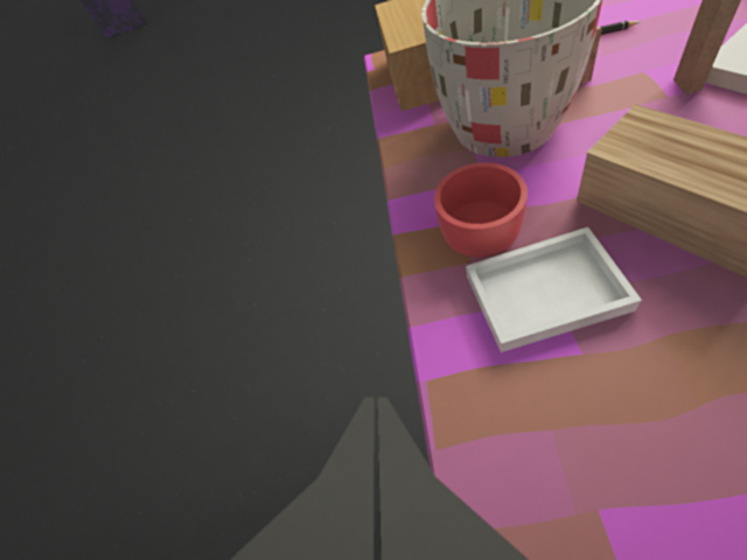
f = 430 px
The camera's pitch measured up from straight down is 37 deg.
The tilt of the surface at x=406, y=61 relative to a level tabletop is 90 deg.
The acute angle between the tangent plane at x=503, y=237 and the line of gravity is 5 deg.
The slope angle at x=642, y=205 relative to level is 90 deg.
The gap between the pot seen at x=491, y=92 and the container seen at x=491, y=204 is 1.2 inches.
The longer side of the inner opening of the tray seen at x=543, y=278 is 2.7 inches.
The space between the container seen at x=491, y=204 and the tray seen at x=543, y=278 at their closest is 0.3 inches.
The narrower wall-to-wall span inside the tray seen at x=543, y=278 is 1.9 inches.
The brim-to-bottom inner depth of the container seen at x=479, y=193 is 1.2 inches.
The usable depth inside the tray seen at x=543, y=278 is 0.3 inches.
